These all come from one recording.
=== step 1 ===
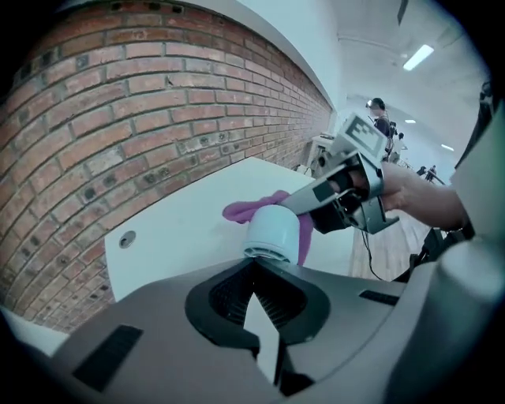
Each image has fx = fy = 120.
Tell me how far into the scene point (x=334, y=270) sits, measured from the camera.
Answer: The camera is separated from point (x=334, y=270) by 23.2 cm.
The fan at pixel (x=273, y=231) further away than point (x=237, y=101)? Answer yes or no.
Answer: No
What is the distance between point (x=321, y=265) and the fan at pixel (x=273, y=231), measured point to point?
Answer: The estimated distance from the fan at pixel (x=273, y=231) to point (x=321, y=265) is 23.2 cm.
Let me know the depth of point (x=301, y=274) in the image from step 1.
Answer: Judging by eye, point (x=301, y=274) in the image from step 1 is 7.0 cm from the camera.
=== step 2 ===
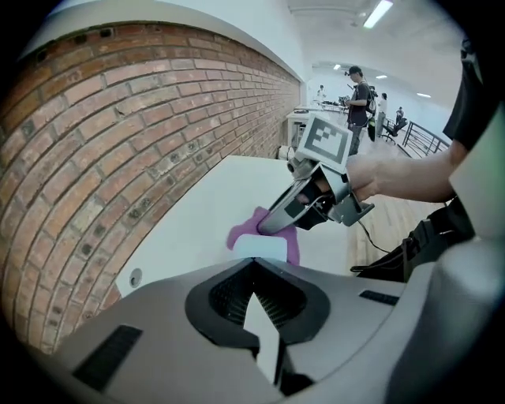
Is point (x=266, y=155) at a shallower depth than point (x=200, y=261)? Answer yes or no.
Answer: No
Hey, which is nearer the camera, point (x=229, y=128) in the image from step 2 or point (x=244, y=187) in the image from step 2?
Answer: Comparing how far point (x=229, y=128) in the image from step 2 and point (x=244, y=187) in the image from step 2 are from the camera, the nearer is point (x=244, y=187) in the image from step 2.
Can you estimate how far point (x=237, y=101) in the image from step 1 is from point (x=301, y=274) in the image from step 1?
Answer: The straight-line distance between point (x=301, y=274) in the image from step 1 and point (x=237, y=101) in the image from step 1 is 66.0 cm.
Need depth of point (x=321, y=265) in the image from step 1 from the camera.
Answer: Point (x=321, y=265) in the image from step 1 sits 24.5 cm from the camera.
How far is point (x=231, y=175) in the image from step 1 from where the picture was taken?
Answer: Relative to the camera, point (x=231, y=175) in the image from step 1 sits at a depth of 53.6 cm.
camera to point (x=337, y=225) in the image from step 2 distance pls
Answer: The photo places point (x=337, y=225) in the image from step 2 at a depth of 29.9 cm.
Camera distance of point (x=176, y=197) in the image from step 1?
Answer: Point (x=176, y=197) in the image from step 1 appears at a camera distance of 40.6 cm.
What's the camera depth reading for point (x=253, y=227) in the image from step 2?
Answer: The z-distance from the camera to point (x=253, y=227) in the image from step 2 is 18.6 cm.
